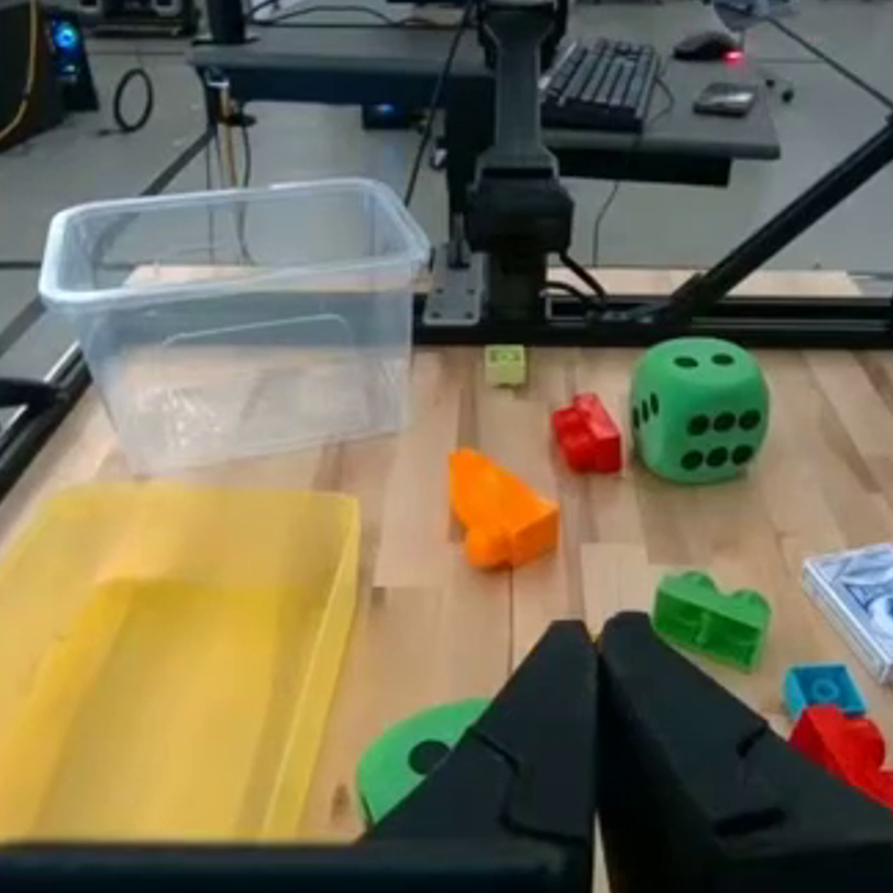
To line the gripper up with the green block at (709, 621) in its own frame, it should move 10.6 centimeters right and 18.2 centimeters down.
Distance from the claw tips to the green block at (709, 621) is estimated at 41.0 centimeters.
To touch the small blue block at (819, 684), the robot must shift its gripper 15.5 centimeters right, 19.6 centimeters down and 30.8 centimeters forward.
